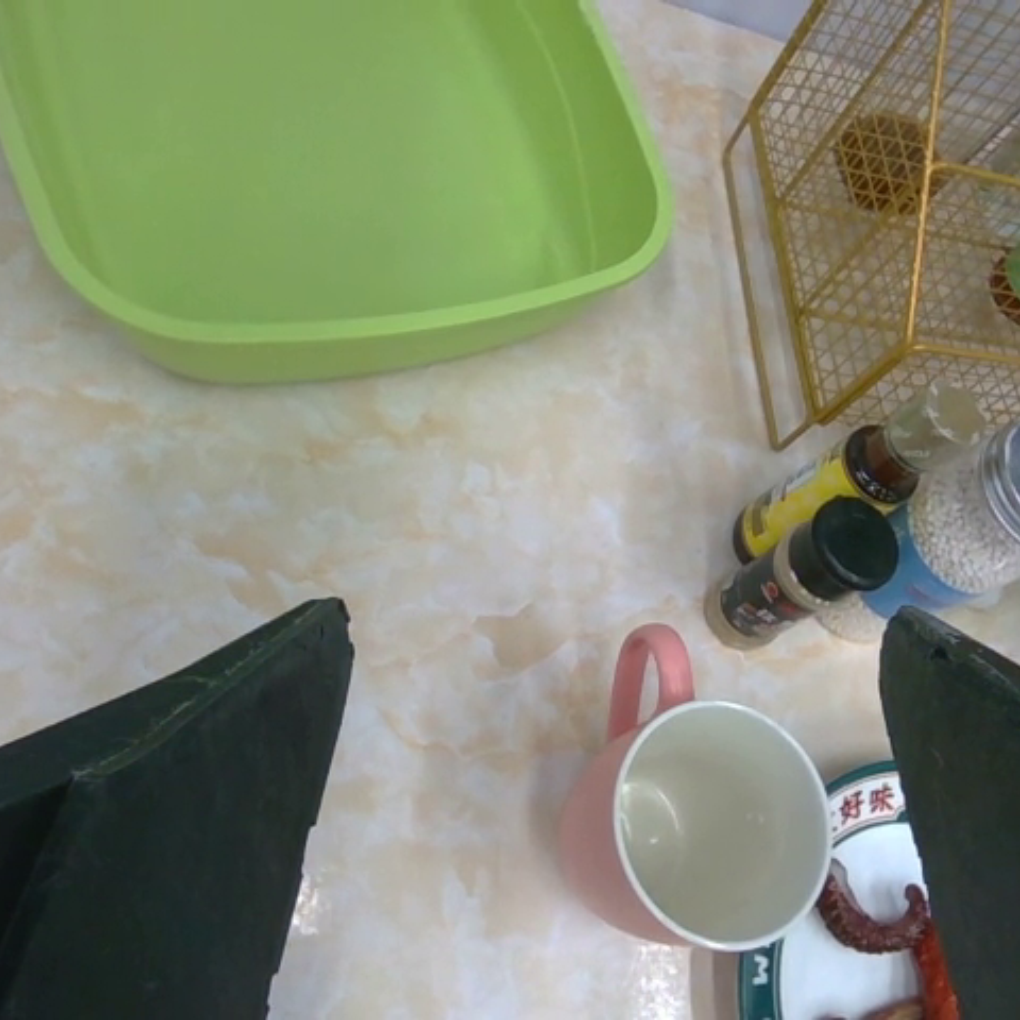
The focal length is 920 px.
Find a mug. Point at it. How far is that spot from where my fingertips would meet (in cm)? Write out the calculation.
Where the fingertips would meet: at (606, 629), depth ≈ 14.9 cm
Mug: at (693, 827), depth ≈ 38.2 cm
Forward = object depth - fingertip depth = 38.2 - 14.9 = 23.3 cm
Right of the fingertips ≈ 3.7 cm
Down from the fingertips ≈ 11.3 cm
Total distance = sqrt(forward^2 + right^2 + down^2) = sqrt(23.3^2 + 3.7^2 + 11.3^2) = 26.2 cm
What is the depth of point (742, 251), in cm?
55.9
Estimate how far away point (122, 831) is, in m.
0.082
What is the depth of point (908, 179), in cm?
55.7
